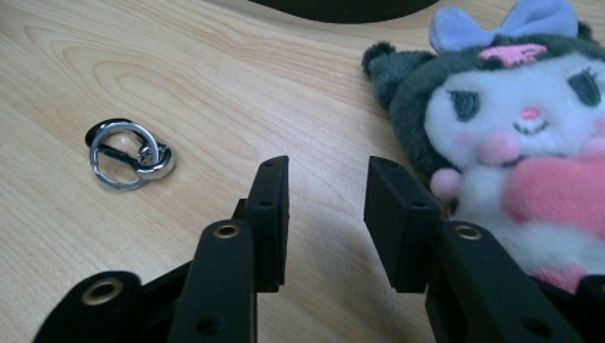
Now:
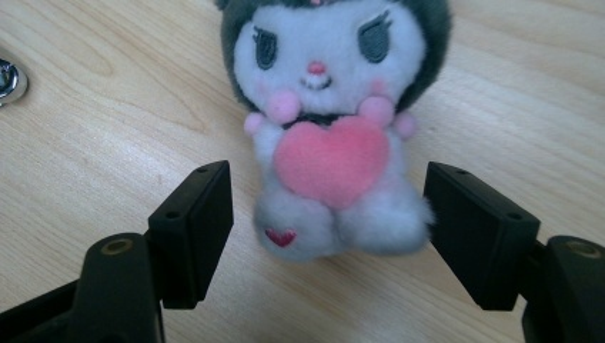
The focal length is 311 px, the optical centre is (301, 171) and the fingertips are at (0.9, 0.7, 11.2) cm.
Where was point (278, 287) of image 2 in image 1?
out of view
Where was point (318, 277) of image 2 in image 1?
out of view
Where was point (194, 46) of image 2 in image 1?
[338, 136]
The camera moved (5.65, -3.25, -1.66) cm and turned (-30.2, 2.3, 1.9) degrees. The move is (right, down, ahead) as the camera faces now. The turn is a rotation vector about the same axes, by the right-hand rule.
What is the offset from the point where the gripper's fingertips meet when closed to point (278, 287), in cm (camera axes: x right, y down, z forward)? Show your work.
In image 1: out of view, so can't triangulate
Depth: about 13.4 cm
Right of the camera = (x - centre x) * depth / focal length = (278 - 301) * 13.4 / 311 = -1.0 cm
Down from the camera = (y - centre y) * depth / focal length = (287 - 171) * 13.4 / 311 = 5.0 cm
From the fingertips = (right, down, depth) - fingertips = (-1.0, 5.0, 13.4) - (0.9, 0.7, 11.2) = (-1.9, 4.3, 2.2) cm
If I closed now, would that point be between the fingertips? no
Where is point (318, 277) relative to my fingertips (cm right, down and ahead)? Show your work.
In image 1: out of view, so can't triangulate
Depth: about 13.3 cm
Right of the camera = (x - centre x) * depth / focal length = (318 - 301) * 13.3 / 311 = 0.7 cm
Down from the camera = (y - centre y) * depth / focal length = (277 - 171) * 13.3 / 311 = 4.5 cm
From the fingertips = (right, down, depth) - fingertips = (0.7, 4.5, 13.3) - (0.9, 0.7, 11.2) = (-0.2, 3.8, 2.1) cm
If I closed now, would that point be between the fingertips? no
